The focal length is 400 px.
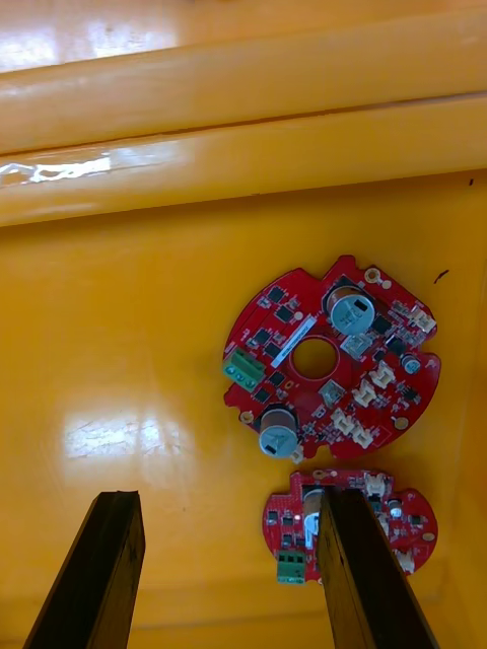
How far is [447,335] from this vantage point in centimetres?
17.7

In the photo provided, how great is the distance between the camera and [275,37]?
8.0 centimetres

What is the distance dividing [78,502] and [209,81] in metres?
0.216

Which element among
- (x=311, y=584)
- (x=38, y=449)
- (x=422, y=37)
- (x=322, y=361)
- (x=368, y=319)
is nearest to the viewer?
(x=422, y=37)

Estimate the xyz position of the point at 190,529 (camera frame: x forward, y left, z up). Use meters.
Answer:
(0.224, 0.025, -0.122)

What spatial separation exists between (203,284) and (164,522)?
143 mm

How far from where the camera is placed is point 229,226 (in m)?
0.158

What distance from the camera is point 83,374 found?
18.4cm

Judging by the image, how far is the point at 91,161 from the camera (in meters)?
0.088

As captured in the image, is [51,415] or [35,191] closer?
[35,191]

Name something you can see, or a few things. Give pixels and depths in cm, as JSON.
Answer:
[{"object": "larger-looking board", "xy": [330, 360], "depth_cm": 17.5}]

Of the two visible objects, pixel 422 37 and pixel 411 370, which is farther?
pixel 411 370

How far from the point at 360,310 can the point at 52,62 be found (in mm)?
139

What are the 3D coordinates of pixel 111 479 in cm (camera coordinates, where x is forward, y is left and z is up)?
(20.9, 6.5, -8.7)

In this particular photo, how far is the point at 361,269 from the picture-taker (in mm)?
162

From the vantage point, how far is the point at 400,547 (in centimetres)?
21.0

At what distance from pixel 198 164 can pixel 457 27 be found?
59 millimetres

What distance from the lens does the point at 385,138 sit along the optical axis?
3.40 inches
